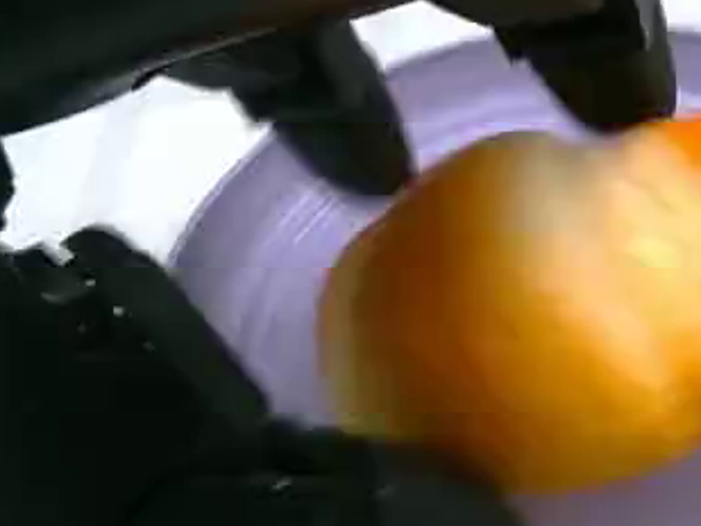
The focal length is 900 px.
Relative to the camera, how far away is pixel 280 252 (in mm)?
233

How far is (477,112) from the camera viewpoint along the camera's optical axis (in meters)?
0.251

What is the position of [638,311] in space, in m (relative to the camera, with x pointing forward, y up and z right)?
(0.121, -0.007, 0.040)

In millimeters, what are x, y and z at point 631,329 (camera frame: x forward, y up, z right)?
(120, -9, 39)

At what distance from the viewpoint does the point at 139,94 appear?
0.318 metres

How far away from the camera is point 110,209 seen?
275 mm

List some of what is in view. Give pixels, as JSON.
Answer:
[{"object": "orange-striped bread roll", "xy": [609, 295]}]

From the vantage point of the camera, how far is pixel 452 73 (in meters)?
0.251

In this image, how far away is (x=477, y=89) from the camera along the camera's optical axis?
0.826 ft

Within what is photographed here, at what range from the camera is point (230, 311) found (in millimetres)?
221

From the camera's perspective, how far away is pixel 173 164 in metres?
0.285
